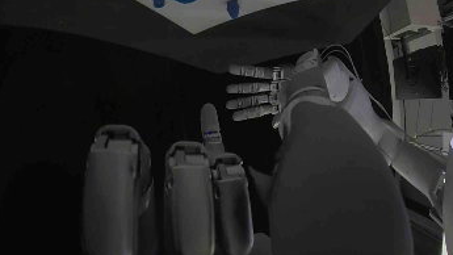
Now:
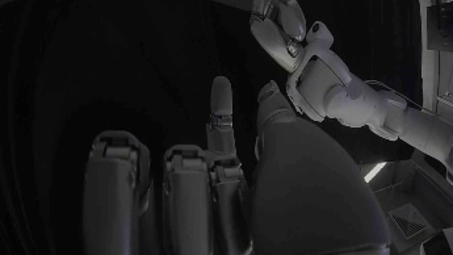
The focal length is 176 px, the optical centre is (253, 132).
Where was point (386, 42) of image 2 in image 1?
hidden
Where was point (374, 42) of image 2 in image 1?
hidden
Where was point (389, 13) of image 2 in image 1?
[360, 71]
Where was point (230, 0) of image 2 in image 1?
[198, 61]
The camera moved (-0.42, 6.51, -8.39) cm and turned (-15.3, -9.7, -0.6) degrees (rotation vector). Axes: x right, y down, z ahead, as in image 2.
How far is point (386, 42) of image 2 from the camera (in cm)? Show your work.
Match in image 1: hidden, so can't triangulate
Estimated depth ~ 108.5 cm
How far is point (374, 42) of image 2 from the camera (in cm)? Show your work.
Match in image 1: hidden, so can't triangulate
Estimated depth ~ 110.8 cm
